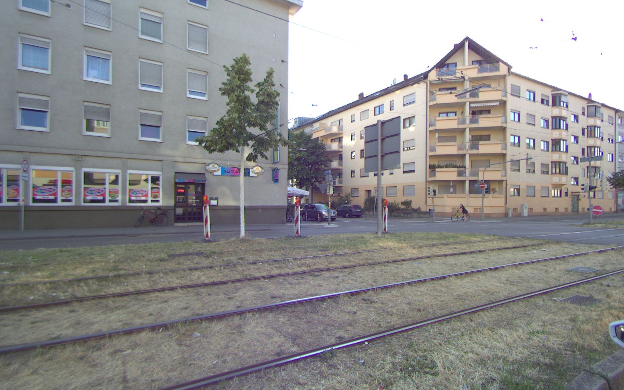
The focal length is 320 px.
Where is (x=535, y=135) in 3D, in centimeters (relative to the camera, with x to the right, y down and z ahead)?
(2722, -738, 3945)

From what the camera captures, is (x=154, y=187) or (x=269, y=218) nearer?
(x=154, y=187)

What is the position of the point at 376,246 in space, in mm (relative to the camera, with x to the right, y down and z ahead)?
(1861, 1403, 9535)

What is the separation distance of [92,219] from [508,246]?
18819mm

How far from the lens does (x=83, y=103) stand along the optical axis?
16.4m

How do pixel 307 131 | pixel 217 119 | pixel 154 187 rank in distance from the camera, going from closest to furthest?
1. pixel 217 119
2. pixel 154 187
3. pixel 307 131

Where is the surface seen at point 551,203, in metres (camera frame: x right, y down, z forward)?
(30.69, 0.74, 41.41)

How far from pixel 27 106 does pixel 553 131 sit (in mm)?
51128

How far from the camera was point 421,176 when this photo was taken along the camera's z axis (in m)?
38.4

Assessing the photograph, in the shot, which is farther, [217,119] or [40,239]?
[40,239]

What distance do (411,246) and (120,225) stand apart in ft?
49.1

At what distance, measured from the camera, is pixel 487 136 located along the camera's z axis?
36.5 metres

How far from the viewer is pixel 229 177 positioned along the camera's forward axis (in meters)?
20.3

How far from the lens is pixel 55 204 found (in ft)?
51.8

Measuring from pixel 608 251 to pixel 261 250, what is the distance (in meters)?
9.70

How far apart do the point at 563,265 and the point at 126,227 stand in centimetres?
1734

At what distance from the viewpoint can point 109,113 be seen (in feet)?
55.6

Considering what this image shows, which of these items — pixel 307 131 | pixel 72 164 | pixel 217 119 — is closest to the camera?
pixel 217 119

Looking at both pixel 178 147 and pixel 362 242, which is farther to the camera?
pixel 178 147

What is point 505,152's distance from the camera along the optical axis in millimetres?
36298

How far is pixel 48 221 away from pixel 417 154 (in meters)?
35.1

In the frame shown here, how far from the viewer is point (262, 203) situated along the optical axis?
21.5 meters

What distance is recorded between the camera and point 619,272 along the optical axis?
20.4 ft
